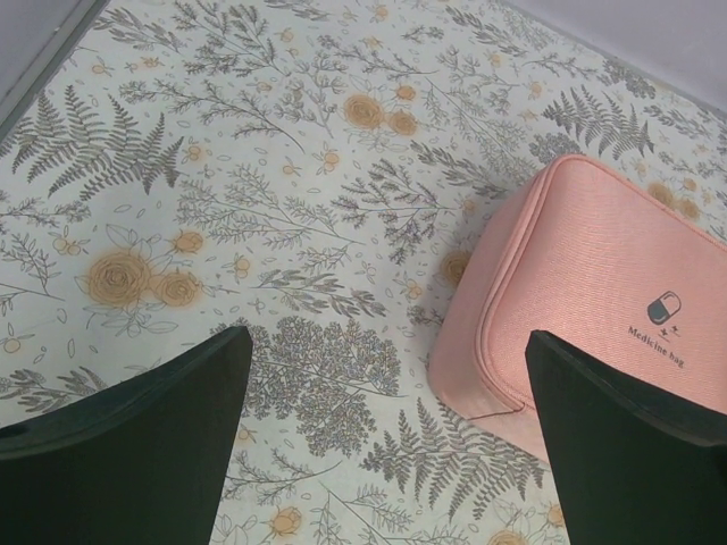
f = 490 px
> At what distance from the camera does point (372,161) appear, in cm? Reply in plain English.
The distance from the camera to point (372,161) is 46.0cm.
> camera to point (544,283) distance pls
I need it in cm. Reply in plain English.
Point (544,283) lies at roughly 33.7cm from the camera.
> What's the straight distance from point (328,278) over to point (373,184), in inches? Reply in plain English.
distance from point (328,278) to point (373,184) is roughly 4.1in
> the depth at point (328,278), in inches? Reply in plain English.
From the lens, point (328,278) is about 16.1in away.
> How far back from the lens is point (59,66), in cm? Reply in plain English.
From where the picture was taken, point (59,66) is about 41.8cm away.
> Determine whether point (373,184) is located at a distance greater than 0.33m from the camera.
yes
